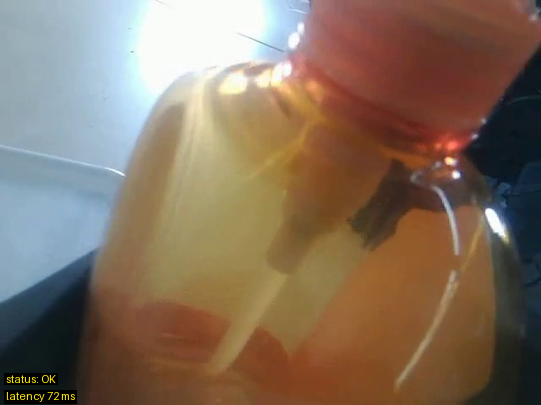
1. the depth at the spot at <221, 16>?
About 67.1 cm from the camera.
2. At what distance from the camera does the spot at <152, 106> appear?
Estimated at 40.5 cm.
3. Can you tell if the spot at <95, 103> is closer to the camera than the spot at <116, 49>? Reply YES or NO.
YES.
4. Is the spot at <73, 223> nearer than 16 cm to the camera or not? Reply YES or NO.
NO.
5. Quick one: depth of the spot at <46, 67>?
Approximately 38.9 cm.
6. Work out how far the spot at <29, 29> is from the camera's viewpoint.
Depth: 42.6 cm.
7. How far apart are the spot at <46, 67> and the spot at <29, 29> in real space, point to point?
approx 7.1 cm
